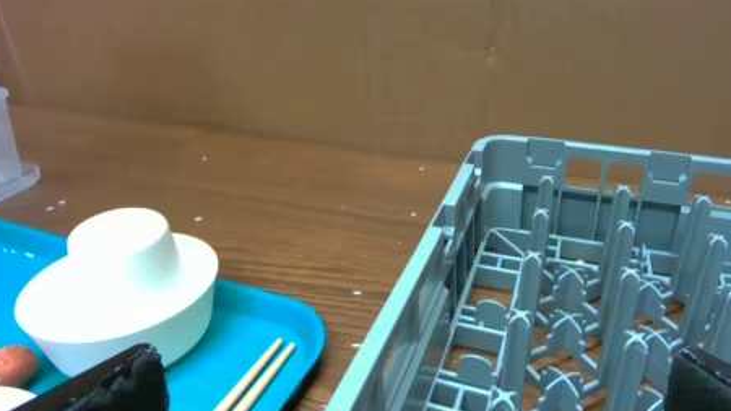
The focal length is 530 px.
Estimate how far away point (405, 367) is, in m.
0.26
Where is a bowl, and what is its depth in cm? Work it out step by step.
Pixel: (121, 296)
Edges: (68, 251), (185, 351)
Apparent span = sqrt((185 - 68)**2 + (351 - 251)**2) = 154 px
Actual span ~ 9.5 cm
Distance = focal length * actual span / apparent span = 530 * 9.5 / 154 = 32.7 cm
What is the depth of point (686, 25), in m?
0.51
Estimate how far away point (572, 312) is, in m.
0.38
